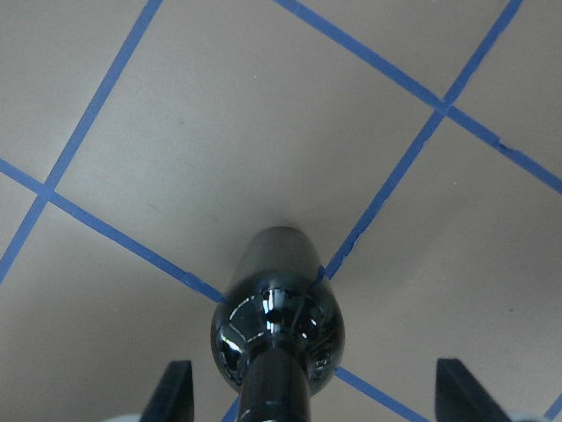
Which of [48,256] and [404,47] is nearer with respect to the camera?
[404,47]

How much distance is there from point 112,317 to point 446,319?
295 mm

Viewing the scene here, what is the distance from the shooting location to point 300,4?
0.354 m

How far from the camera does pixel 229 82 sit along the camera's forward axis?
1.193 ft

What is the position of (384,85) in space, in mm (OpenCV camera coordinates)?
(84, -102, 363)

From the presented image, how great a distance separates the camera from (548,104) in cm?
36.4

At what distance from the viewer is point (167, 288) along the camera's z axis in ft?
1.279

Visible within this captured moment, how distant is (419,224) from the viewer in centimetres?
38.0

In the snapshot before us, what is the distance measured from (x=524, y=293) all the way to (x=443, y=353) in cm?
8.7

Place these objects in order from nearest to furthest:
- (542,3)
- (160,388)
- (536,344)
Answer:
(160,388) < (542,3) < (536,344)

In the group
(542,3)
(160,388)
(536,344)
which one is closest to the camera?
(160,388)

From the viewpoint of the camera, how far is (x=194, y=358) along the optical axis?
1.309 feet

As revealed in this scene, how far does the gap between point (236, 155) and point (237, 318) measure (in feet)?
0.612

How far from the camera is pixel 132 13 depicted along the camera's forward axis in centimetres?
35.6

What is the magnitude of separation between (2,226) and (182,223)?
156mm

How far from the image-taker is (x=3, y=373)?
402mm

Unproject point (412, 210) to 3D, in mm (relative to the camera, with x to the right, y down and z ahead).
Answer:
(111, 0, 378)

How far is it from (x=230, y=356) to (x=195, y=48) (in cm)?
25.4

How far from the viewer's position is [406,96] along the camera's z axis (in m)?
0.364

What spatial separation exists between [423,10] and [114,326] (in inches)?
14.65

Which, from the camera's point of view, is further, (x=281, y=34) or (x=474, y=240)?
(x=474, y=240)

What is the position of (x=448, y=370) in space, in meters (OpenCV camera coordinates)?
(0.052, 0.050, 0.139)

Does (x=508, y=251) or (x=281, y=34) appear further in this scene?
(x=508, y=251)
